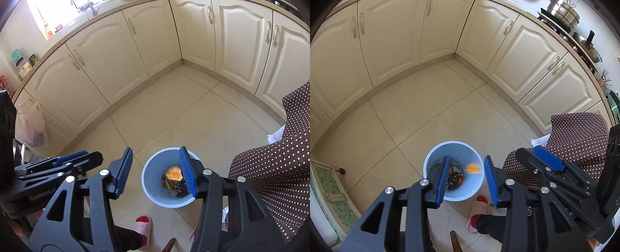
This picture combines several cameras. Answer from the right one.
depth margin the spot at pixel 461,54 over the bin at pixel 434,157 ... 55.0 cm
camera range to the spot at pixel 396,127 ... 68.3 cm
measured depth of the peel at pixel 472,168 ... 54.7 cm
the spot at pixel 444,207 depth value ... 57.8 cm
